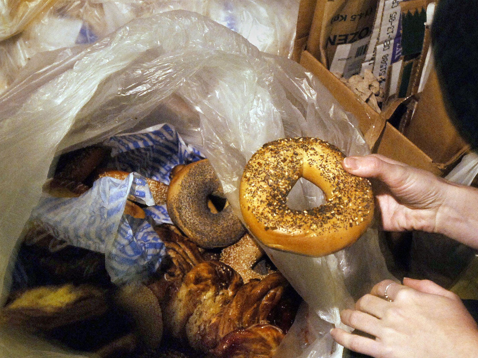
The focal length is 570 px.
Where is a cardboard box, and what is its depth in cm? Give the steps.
Location: (370, 121)
Edges: (302, 57), (441, 174)
Span in the image = √((441 − 302)² + (174 − 57)²) = 182 px
Actual span ≈ 24.1 cm
Depth = focal length × actual span / span in the image = 570 × 24.1 / 182 = 75.5 cm
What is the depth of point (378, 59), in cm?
85.4
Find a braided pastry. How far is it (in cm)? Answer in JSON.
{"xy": [245, 354], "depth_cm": 61.0}
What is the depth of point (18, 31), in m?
0.707
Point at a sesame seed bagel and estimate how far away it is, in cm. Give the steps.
Location: (309, 222)
Edges: (243, 173), (369, 225)
Span in the image = √((369 − 243)² + (225 − 173)²) = 136 px
Actual span ≈ 12.5 cm
Depth = focal length × actual span / span in the image = 570 × 12.5 / 136 = 52.4 cm
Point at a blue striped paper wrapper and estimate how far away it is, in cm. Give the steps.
Location: (112, 199)
Edges: (15, 271), (174, 129)
Span in the image = √((174 − 15)² + (271 − 129)²) = 213 px
Actual span ≈ 23.3 cm
Depth = focal length × actual span / span in the image = 570 × 23.3 / 213 = 62.4 cm
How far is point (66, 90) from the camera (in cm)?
55.1
